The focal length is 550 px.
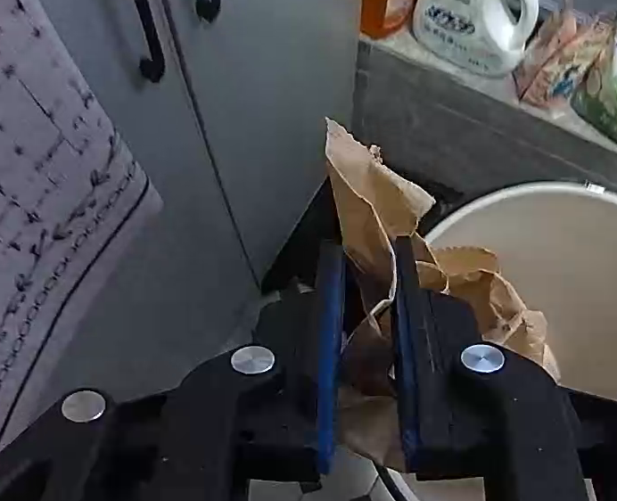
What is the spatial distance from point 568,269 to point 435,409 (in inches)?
14.02

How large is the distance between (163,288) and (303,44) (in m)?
0.306

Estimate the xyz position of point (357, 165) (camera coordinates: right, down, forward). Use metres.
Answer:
(0.011, -0.020, 0.127)

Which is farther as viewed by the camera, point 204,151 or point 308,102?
point 308,102

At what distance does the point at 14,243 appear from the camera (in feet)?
0.902

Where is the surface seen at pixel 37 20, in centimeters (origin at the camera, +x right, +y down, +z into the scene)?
(-12.7, -9.6, 21.3)

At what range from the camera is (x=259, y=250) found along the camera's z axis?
82.5cm

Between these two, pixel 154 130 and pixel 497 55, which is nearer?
pixel 154 130

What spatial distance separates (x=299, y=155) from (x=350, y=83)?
157 mm

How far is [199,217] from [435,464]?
506 mm

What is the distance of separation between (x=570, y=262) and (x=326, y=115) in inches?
19.95

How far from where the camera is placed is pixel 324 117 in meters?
0.794

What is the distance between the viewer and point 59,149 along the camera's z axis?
0.894ft

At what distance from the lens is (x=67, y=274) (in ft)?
1.108

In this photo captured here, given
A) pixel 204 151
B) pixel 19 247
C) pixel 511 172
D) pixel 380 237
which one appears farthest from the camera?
pixel 511 172

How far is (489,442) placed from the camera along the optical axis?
2.77 inches

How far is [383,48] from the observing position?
0.764 meters

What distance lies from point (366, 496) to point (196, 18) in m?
0.828

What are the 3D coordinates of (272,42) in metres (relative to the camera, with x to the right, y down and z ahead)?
(-0.037, -0.198, 0.500)

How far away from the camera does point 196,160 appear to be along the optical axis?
0.489 m

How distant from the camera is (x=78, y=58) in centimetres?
27.8

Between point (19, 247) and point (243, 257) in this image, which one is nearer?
point (19, 247)

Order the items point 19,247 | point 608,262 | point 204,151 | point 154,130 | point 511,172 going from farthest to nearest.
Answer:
1. point 511,172
2. point 204,151
3. point 154,130
4. point 608,262
5. point 19,247
